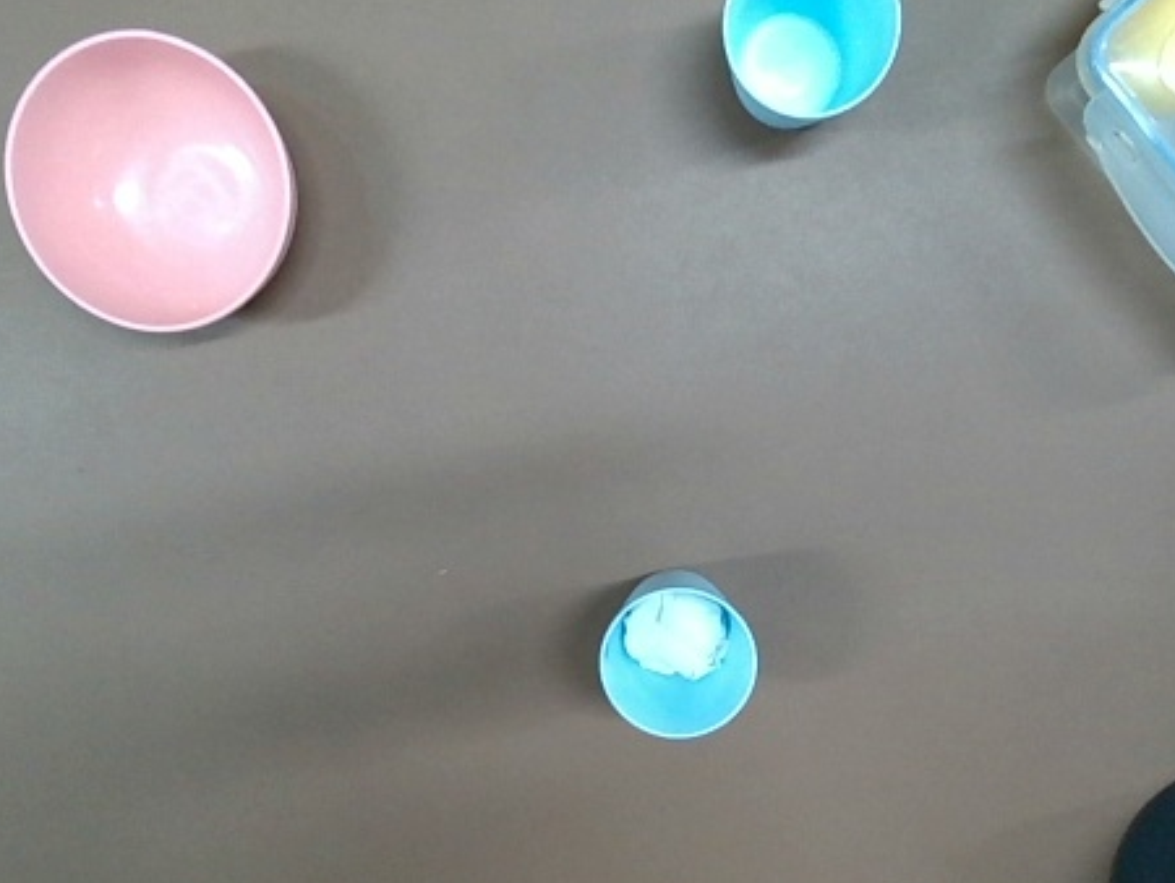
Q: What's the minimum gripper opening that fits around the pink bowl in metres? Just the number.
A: 0.131
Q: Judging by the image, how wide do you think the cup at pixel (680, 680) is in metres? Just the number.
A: 0.085
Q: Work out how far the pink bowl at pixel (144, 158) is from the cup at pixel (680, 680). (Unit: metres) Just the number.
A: 0.389
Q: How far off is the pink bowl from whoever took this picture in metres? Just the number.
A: 0.510
